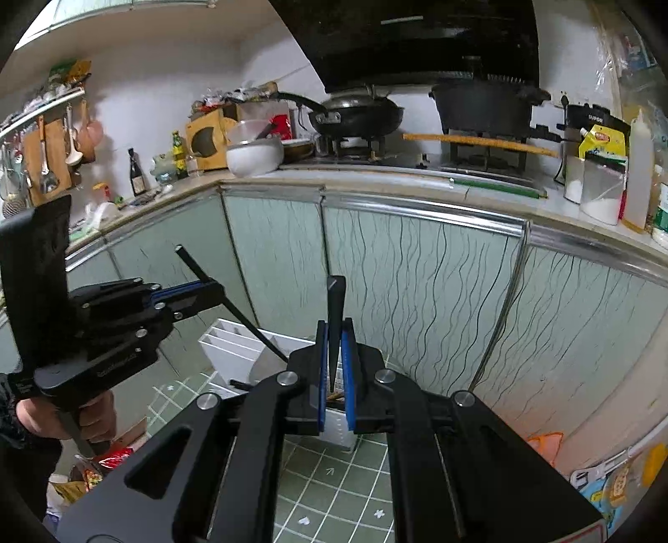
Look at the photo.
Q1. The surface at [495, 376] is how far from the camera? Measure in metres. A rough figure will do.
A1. Approximately 0.49m

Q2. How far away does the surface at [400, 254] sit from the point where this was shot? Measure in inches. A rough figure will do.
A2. Approximately 21in

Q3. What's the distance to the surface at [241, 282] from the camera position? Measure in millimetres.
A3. Approximately 1018mm

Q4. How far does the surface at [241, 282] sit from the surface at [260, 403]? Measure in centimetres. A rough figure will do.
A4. Approximately 101cm

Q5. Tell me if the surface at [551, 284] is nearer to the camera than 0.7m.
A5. Yes

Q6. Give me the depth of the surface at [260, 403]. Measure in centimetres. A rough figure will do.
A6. Approximately 7cm

